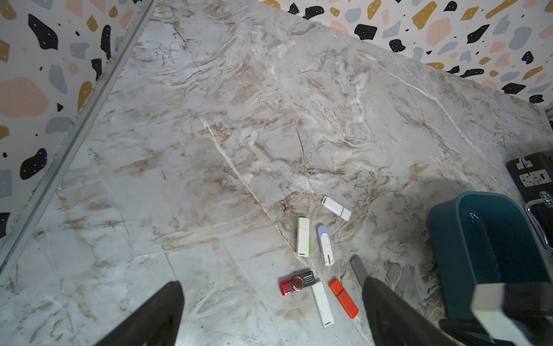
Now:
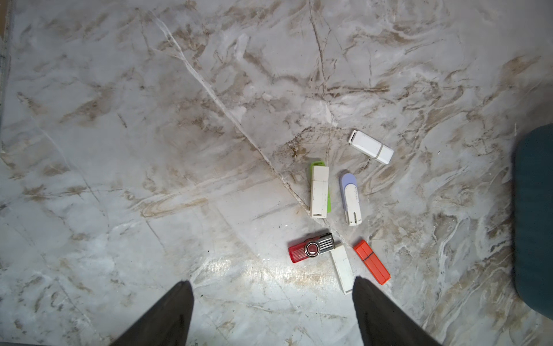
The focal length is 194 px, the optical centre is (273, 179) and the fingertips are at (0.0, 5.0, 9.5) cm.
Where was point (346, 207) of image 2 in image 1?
[322, 250]
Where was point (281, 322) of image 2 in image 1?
out of view
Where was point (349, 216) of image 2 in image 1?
[324, 258]
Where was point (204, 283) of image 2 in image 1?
[205, 314]
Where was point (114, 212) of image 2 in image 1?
[139, 244]
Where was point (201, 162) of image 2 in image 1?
[217, 209]
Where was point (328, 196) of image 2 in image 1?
[309, 241]
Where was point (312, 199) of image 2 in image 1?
[298, 242]
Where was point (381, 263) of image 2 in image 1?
[351, 299]
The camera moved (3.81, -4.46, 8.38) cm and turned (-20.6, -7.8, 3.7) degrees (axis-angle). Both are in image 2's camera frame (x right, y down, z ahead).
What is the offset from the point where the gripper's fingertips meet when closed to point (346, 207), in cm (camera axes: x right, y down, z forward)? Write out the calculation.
In image 1: (322, 250)
Lens distortion: small, but non-square pixels can throw off triangulation
Depth ≈ 23.3 cm
Right of the camera ≈ 8.7 cm
Down from the camera ≈ 3.2 cm
Offset = (right, down, depth) - fingertips = (8.7, 3.2, 23.3) - (0.0, 5.0, 9.5) = (8.7, -1.8, 13.8) cm
If I closed now, would that point be between the fingertips? no
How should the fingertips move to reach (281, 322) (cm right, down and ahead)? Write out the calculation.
In image 1: out of view, so can't triangulate
Depth ≈ 23.5 cm
Right of the camera ≈ 1.0 cm
Down from the camera ≈ 16.2 cm
Offset = (right, down, depth) - fingertips = (1.0, 16.2, 23.5) - (0.0, 5.0, 9.5) = (1.0, 11.2, 14.0) cm
If I closed now, would that point be between the fingertips? no
